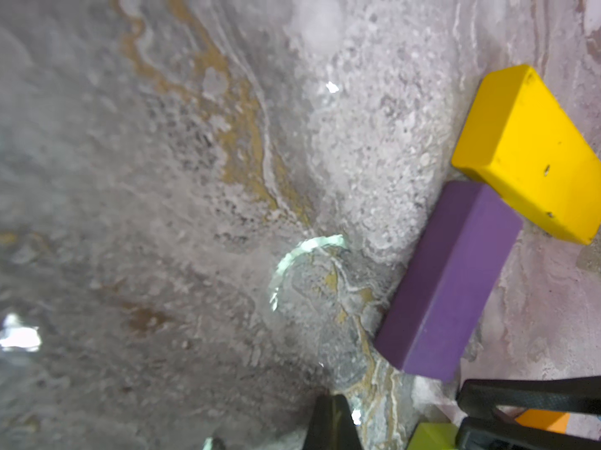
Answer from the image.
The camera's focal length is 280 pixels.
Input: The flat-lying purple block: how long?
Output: Around 2.3 in, longest side.
